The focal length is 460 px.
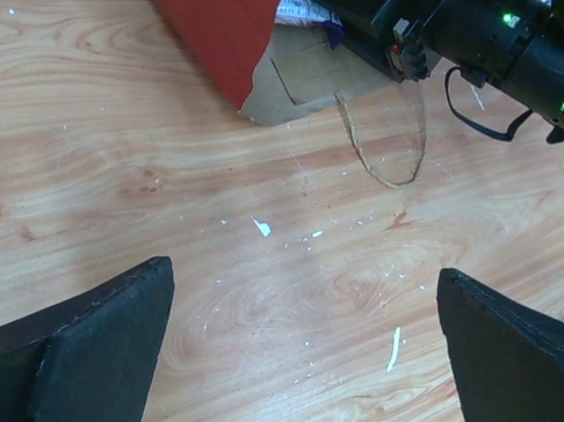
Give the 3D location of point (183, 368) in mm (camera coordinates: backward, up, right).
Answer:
(-285, -99, -61)

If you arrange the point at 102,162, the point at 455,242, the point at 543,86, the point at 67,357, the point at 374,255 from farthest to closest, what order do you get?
the point at 455,242, the point at 374,255, the point at 102,162, the point at 543,86, the point at 67,357

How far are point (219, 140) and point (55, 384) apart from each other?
252mm

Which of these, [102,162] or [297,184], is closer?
[102,162]

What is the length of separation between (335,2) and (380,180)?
0.453 feet

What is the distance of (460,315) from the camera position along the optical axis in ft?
0.407

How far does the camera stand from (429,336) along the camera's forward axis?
0.355m

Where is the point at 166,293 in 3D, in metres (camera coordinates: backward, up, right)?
(-0.146, -0.026, -0.037)

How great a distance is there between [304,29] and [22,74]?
0.201 meters

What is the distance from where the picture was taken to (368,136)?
0.369 meters

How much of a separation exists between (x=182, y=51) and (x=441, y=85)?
232mm

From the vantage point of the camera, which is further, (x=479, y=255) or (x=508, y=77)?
(x=479, y=255)

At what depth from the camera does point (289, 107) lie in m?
0.344

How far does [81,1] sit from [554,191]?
0.443 m

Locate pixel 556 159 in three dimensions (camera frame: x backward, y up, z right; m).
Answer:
(-0.449, 0.053, 0.282)

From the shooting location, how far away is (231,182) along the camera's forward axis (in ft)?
1.048

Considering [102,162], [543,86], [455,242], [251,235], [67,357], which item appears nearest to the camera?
[67,357]

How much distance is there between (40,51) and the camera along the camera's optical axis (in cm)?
29.0

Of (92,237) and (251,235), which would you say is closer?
(92,237)

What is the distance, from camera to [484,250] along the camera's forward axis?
392mm

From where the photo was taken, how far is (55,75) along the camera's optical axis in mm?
290

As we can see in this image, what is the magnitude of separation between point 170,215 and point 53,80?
110mm

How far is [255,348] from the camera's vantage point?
11.96 inches
